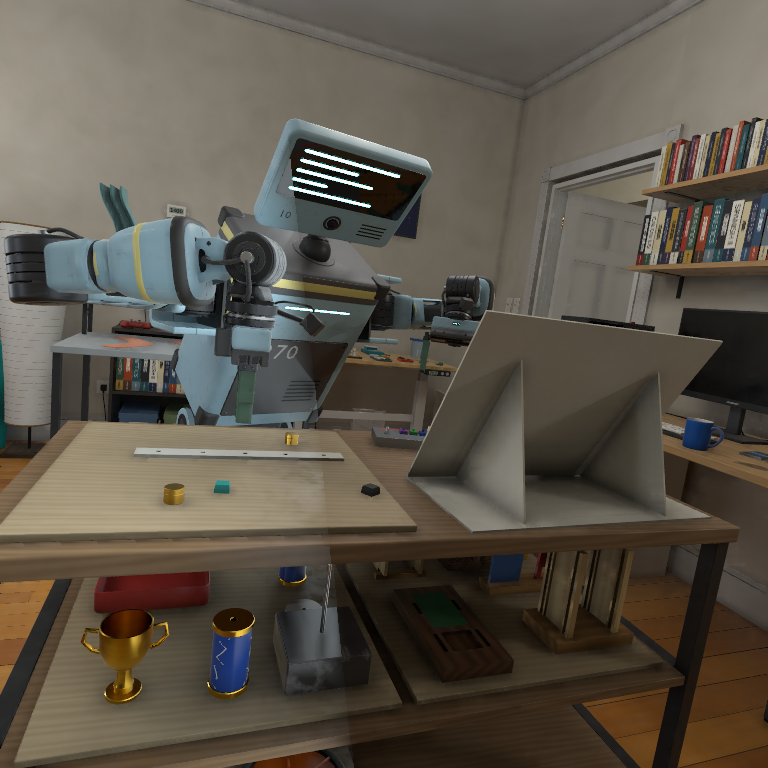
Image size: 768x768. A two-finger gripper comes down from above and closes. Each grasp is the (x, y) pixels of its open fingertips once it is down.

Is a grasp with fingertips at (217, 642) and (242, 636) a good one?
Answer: No

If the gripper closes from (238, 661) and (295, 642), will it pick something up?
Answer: No

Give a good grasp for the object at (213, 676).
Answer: [[201, 643], [261, 641]]

